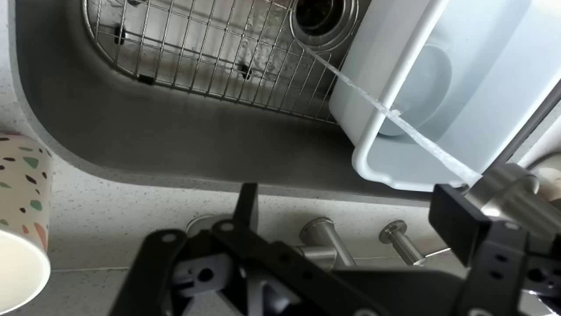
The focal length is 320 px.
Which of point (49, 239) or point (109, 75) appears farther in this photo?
point (109, 75)

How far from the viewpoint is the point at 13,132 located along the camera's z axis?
0.829 ft

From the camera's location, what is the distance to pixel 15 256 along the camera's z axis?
0.196 meters

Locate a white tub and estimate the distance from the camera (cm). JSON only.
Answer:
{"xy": [372, 88], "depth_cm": 46.5}

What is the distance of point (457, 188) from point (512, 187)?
40.3cm

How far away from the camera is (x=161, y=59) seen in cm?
47.7

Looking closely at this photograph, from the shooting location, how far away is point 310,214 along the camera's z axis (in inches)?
17.55

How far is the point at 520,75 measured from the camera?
21.59 inches

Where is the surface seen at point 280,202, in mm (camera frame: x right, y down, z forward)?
(-4, 55, 411)

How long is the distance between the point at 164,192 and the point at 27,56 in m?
0.162

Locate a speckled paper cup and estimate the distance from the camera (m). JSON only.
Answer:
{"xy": [23, 197], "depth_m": 0.209}

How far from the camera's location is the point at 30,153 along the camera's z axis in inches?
9.66

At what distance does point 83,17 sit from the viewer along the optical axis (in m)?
0.406

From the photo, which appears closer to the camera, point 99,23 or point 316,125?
point 99,23

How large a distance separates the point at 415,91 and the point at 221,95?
1.186 ft

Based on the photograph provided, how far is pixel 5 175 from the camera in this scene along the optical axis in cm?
21.2

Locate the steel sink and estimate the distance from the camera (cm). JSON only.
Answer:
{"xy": [175, 140], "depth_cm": 41.3}

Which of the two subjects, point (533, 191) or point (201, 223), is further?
point (201, 223)

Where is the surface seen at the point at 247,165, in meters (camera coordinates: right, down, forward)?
(-0.048, 0.008, 0.435)

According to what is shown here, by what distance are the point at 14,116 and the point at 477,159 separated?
673 mm
